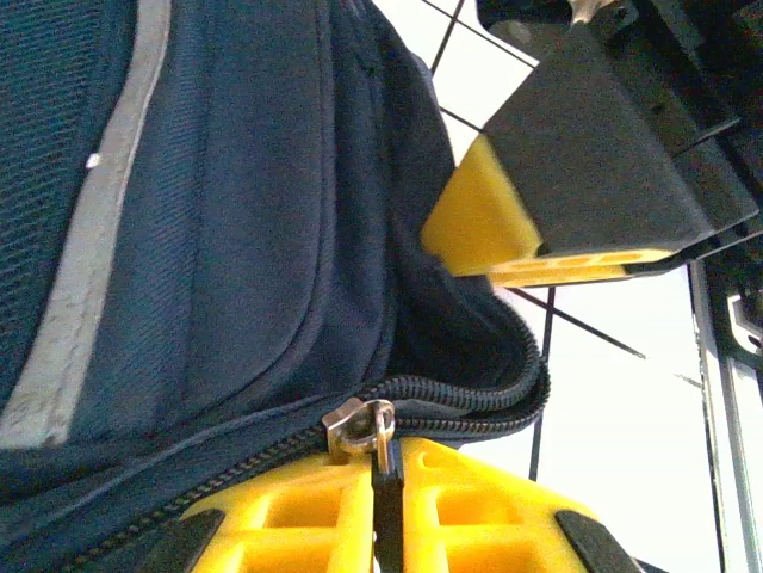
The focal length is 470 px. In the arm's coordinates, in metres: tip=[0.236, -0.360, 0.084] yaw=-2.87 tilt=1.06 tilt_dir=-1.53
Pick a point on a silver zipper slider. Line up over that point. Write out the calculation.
Silver zipper slider: at (361, 426)
Spot straight below the gripper: (298, 505)
Error right in the picture ≈ -0.010 m, ignoring height (the point only appears right of the landing spot because of the viewpoint)
Error up in the picture ≈ 0.003 m
Picture right, in the arm's axes = (cos(yaw), sin(yaw)) = (cos(-2.87), sin(-2.87)) = (-0.963, -0.268)
Picture up, in the arm's axes = (-sin(yaw), cos(yaw)) = (0.268, -0.963)
Move = error right · picture right + error up · picture up = -0.010 · (-0.963, -0.268) + 0.003 · (0.268, -0.963) = (0.010, 0.000) m
Goal = tip + move = (0.236, -0.360) + (0.010, 0.000) = (0.246, -0.360) m
Distance to move = √(0.010² + 0.000²) = 0.010 m
Lined up already (within 0.02 m)? 0.010 < 0.02, so yes
